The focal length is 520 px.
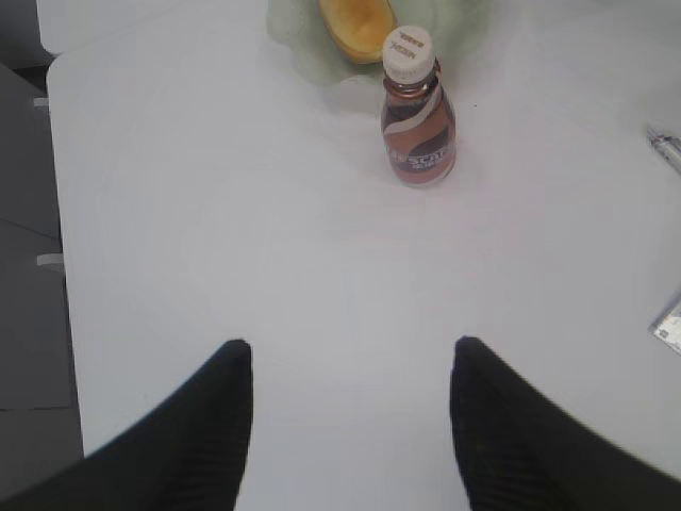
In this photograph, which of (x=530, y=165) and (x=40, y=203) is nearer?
(x=530, y=165)

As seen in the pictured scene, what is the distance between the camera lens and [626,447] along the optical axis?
1.246 ft

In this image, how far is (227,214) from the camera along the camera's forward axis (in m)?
0.501

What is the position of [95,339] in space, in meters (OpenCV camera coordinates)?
(-0.232, 0.096, 0.496)

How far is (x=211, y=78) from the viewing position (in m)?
0.549

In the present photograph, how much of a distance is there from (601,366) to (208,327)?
0.326 m

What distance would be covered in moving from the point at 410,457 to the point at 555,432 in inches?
14.11

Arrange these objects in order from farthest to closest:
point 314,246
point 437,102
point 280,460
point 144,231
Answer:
1. point 144,231
2. point 314,246
3. point 280,460
4. point 437,102

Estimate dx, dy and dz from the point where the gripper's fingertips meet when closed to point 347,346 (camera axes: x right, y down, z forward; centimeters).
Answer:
(0.3, 6.0, 32.2)

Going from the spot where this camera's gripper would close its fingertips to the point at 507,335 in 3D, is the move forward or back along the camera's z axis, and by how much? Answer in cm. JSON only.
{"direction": "forward", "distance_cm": 29.7}

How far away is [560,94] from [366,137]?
17.4cm

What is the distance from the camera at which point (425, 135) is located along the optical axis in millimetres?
380

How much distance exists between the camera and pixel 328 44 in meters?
0.500

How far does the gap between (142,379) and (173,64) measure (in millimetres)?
326

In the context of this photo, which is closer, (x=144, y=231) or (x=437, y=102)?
(x=437, y=102)

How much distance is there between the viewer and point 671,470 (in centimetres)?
37.0

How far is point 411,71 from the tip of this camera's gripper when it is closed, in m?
0.241

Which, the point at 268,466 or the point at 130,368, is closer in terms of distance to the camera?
the point at 268,466

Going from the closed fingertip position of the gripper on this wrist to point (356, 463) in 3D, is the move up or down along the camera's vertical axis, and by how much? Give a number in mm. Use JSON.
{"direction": "down", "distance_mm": 147}

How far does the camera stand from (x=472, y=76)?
0.487 meters

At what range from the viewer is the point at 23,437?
1.091 m

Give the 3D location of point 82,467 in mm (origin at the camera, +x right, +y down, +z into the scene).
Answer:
(-35, 31, 72)

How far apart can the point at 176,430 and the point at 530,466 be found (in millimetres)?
52

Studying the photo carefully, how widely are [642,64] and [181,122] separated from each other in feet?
1.425

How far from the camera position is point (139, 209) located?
0.524 meters

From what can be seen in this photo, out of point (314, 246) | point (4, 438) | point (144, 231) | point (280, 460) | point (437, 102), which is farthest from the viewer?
point (4, 438)

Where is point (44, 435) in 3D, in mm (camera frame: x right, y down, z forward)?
(-644, 430, 1145)
